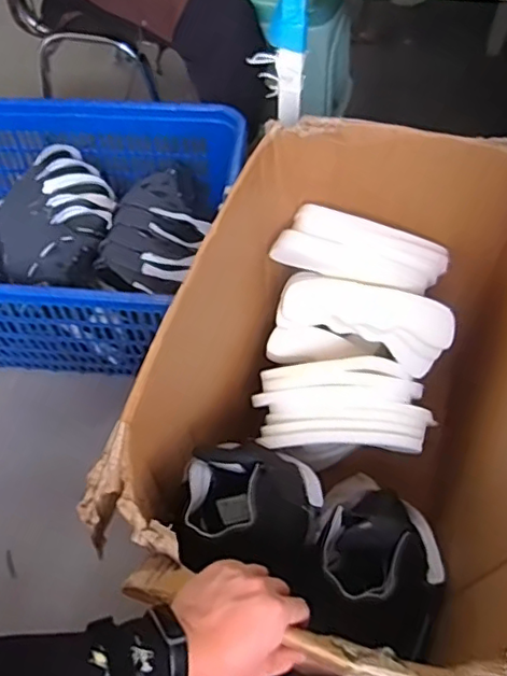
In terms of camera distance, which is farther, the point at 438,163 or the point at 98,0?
the point at 98,0

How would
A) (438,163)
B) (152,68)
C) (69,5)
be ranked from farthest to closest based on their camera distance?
(152,68) > (69,5) > (438,163)

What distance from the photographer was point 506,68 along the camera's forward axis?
6.249 ft

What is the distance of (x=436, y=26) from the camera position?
6.427ft

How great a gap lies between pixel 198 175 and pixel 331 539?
2.758ft

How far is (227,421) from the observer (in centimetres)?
105.5

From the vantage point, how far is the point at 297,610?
588mm

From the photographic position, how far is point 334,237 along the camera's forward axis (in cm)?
102.0

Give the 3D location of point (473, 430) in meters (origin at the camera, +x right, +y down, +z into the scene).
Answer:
(0.371, 0.152, 1.088)

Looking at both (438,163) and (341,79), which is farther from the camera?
(341,79)

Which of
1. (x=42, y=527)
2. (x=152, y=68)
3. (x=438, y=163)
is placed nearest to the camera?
(x=438, y=163)

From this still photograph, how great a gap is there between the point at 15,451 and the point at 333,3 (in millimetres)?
1180

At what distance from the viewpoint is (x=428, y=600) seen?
3.022 ft

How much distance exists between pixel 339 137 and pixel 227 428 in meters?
0.503

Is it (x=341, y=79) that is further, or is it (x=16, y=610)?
(x=341, y=79)

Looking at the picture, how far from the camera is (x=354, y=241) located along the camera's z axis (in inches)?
40.44

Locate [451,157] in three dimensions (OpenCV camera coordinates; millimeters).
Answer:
(294, -270, 921)

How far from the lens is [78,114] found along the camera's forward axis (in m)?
1.331

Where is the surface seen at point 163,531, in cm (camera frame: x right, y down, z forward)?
(-8.9, 18.7, 62.4)

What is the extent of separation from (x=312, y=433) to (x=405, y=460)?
38.0cm

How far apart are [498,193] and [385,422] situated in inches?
15.79

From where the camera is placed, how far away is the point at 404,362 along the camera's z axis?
1.042 metres

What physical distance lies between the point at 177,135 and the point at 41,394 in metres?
0.621
